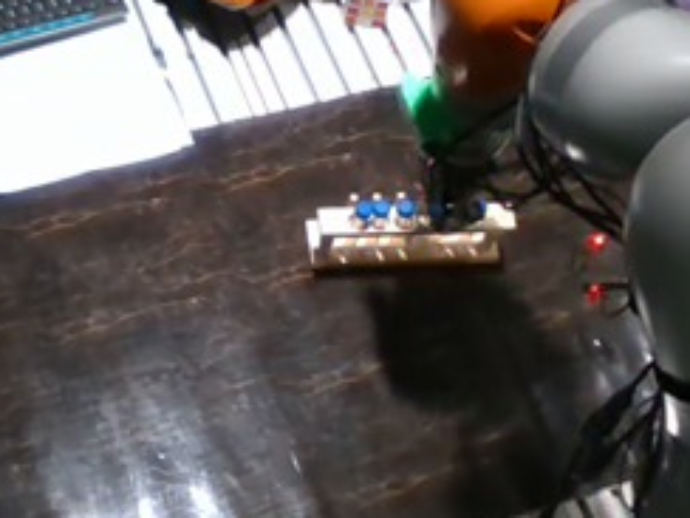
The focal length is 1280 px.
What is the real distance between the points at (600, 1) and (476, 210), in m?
0.418
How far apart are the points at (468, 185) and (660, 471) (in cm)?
49.8
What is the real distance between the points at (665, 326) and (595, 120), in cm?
18.4
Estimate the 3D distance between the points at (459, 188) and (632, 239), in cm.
55.3
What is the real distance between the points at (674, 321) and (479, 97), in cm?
42.7
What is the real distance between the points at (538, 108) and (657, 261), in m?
0.243
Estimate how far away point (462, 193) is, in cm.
137.5
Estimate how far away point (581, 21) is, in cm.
97.0
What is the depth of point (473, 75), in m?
1.143
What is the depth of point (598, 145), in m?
0.945
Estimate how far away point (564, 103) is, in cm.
95.9
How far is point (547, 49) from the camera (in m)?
0.987
